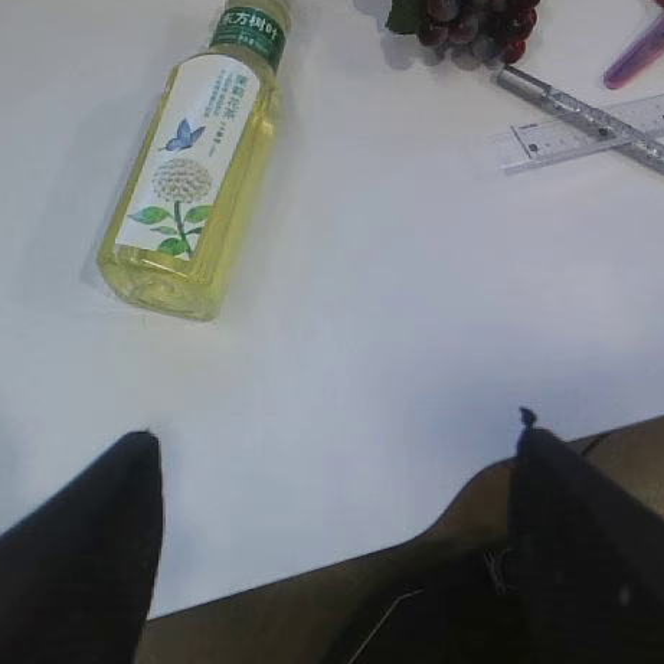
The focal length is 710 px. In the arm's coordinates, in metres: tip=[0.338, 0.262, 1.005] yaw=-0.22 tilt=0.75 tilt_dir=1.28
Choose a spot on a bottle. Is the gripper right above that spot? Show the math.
Bottle: pixel (183, 213)
Going straight down, the gripper lands at: (293, 544)
Gap right in the image ≈ -0.060 m
Gap up in the image ≈ 0.148 m
Image right, in the arm's axes = (cos(yaw), sin(yaw)) = (cos(-0.22), sin(-0.22)) = (0.976, -0.218)
Image up, in the arm's axes = (-sin(yaw), cos(yaw)) = (0.218, 0.976)
Move = gap right × image right + gap up × image up = -0.060 × (0.976, -0.218) + 0.148 × (0.218, 0.976) = (-0.026, 0.158) m
Target = tip + move = (0.338, 0.262) + (-0.026, 0.158) = (0.312, 0.420) m
Distance to move = √((-0.026)² + 0.158²) = 0.160 m
Lined up (within 0.02 m)? 0.160 ≥ 0.02, so no
